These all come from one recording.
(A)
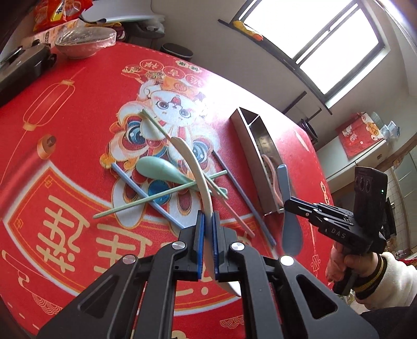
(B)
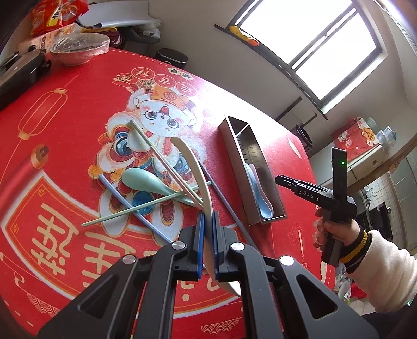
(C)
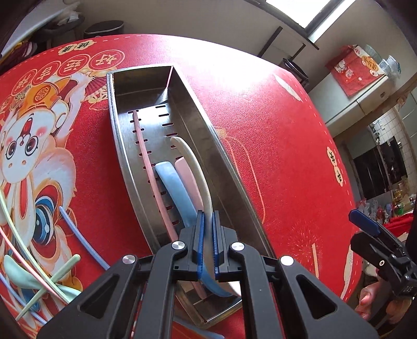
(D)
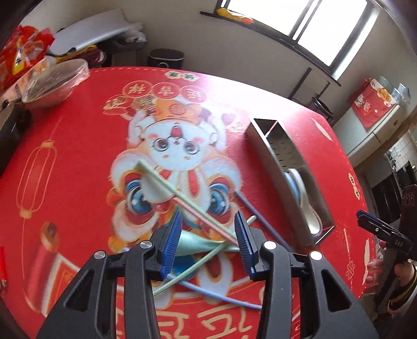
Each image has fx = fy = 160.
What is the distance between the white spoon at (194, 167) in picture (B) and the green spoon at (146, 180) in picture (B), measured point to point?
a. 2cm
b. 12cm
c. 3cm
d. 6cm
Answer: b
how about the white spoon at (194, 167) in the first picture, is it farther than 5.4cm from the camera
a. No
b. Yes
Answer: b
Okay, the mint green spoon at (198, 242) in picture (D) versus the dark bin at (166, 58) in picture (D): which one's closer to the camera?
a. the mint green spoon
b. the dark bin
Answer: a
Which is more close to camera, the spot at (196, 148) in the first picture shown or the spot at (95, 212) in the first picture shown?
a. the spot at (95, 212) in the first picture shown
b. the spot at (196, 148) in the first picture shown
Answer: a
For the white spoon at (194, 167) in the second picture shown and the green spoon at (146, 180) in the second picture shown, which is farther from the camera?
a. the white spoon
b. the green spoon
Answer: b
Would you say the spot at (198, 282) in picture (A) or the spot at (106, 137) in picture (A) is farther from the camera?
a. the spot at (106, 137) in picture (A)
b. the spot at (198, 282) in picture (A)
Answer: a
